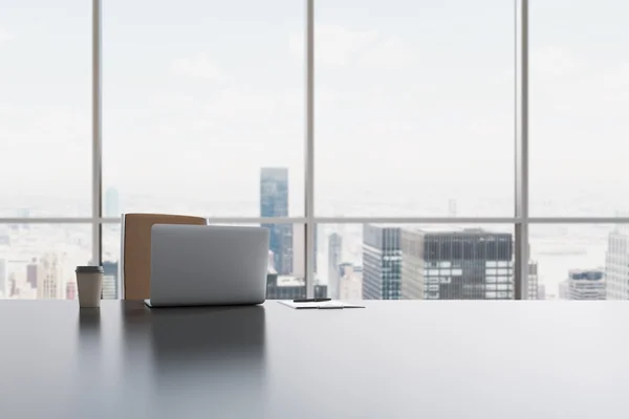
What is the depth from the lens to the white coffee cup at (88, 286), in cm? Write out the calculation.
Edges: (88, 265), (88, 308)
True size across the view ≈ 14.2 cm
Apparent size = 308 − 265 = 43 px
Focal length ≈ 710 px
Distance from the camera = focal length × true size / apparent size = 710 × 14.2 / 43 = 234.5 cm
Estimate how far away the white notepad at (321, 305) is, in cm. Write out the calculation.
Edges: (284, 305), (363, 305)
True size across the view ≈ 27.1 cm
Apparent size = 363 − 284 = 79 px
Distance from the camera = focal length × true size / apparent size = 710 × 27.1 / 79 = 243.6 cm
